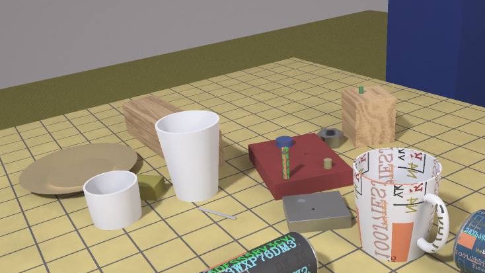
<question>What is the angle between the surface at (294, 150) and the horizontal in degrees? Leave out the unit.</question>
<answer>1</answer>
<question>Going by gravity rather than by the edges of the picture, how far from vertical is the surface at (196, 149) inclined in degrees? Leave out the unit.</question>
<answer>7</answer>
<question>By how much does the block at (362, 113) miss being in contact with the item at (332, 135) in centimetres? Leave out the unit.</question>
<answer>1.2</answer>
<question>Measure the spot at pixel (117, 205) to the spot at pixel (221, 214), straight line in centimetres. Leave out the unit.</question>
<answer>13.4</answer>
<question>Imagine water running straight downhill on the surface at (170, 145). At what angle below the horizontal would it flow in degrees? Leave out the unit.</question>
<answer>83</answer>
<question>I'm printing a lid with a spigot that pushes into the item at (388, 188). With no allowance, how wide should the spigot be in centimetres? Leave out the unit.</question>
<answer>8.6</answer>
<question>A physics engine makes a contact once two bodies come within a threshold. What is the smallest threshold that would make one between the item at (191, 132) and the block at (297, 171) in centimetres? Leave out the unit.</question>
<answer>6.4</answer>
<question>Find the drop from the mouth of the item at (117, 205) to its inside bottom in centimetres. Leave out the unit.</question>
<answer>5.1</answer>
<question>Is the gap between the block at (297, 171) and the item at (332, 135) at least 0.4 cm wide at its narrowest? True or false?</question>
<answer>true</answer>
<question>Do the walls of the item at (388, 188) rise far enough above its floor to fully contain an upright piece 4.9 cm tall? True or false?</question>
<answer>true</answer>
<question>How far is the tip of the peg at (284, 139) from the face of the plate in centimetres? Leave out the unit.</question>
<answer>1.0</answer>
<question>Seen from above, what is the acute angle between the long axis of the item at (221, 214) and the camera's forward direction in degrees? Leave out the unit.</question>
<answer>55</answer>
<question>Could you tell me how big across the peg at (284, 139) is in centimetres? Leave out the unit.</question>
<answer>2.7</answer>
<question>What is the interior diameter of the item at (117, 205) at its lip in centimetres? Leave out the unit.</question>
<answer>6.5</answer>
